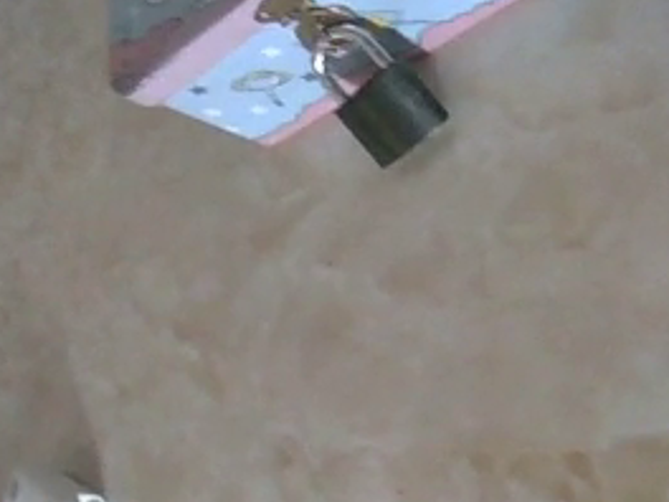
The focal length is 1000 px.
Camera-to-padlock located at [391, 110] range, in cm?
35.8 cm
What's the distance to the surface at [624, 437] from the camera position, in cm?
28.6 cm
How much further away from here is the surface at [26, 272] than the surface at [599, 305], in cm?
27.1 cm
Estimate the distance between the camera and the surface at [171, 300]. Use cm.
46.5 cm
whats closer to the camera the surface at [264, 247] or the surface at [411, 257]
the surface at [411, 257]
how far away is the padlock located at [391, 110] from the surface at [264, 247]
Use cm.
9.5 cm
